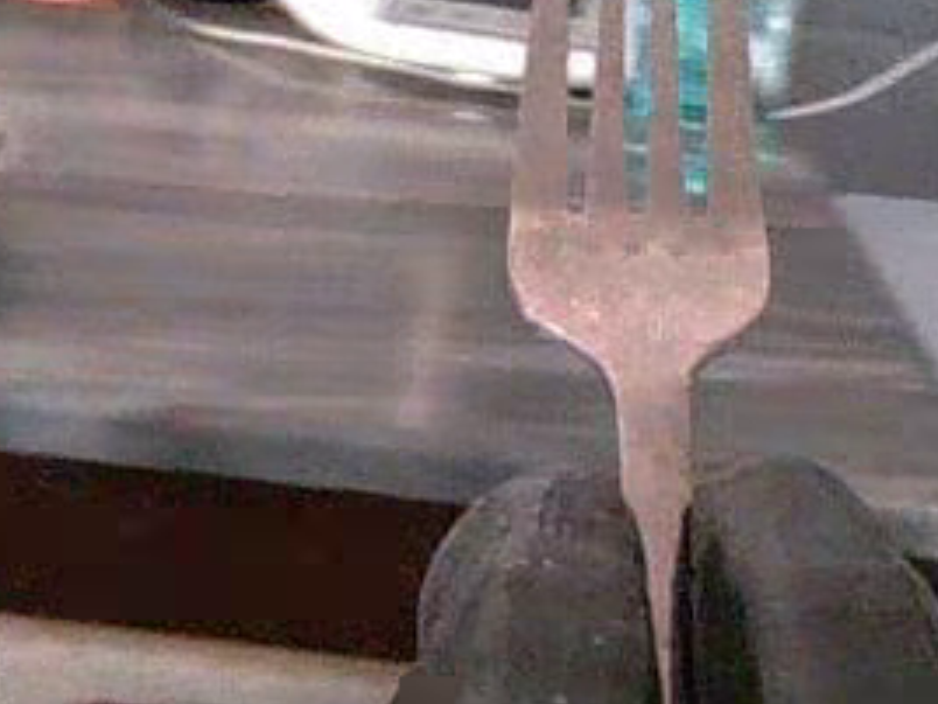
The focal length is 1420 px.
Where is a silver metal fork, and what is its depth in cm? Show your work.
Pixel: (645, 285)
Edges: (519, 297), (764, 297)
Apparent size = 764 - 519 = 245 px
True size ≈ 2.1 cm
Distance = focal length × true size / apparent size = 1420 × 2.1 / 245 = 12.2 cm
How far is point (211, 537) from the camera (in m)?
0.393
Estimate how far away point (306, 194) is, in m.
0.545
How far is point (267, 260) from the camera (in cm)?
47.4
